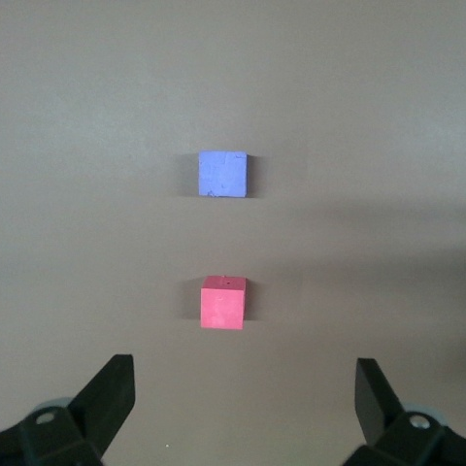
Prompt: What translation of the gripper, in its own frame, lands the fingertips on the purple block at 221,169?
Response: Left: 5.2 cm, then up: 12.2 cm, then forward: 34.3 cm

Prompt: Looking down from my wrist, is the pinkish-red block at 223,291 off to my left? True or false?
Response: True

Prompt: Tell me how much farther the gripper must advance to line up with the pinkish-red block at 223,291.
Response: 35.8 cm

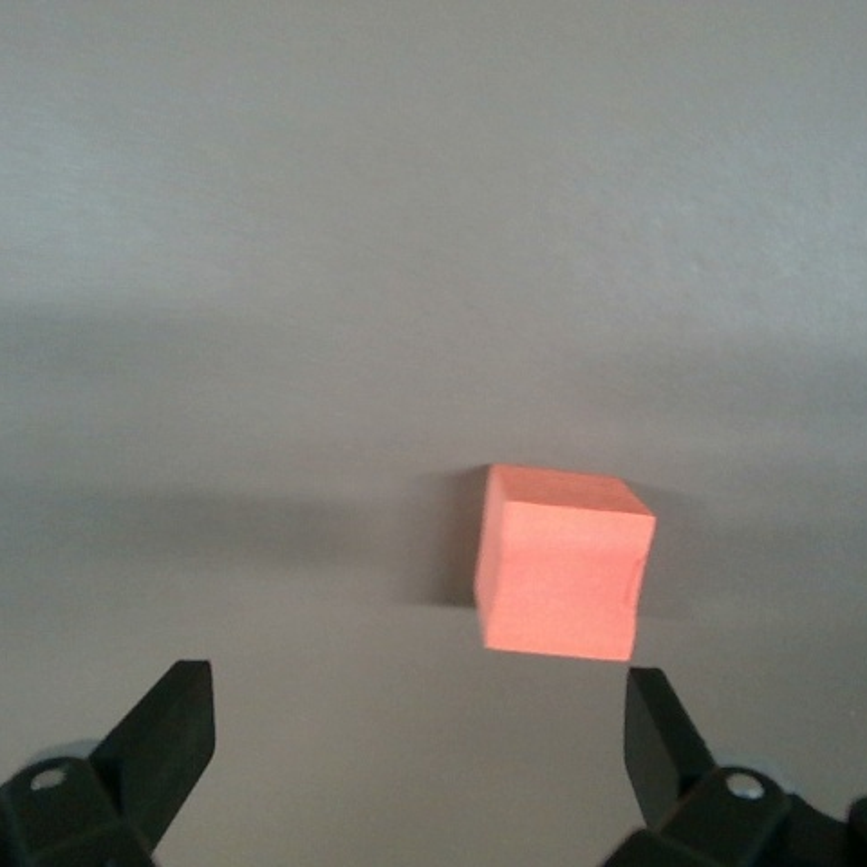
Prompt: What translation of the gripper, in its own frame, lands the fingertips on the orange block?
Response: Right: 4.8 cm, then up: 1.3 cm, then forward: 10.4 cm

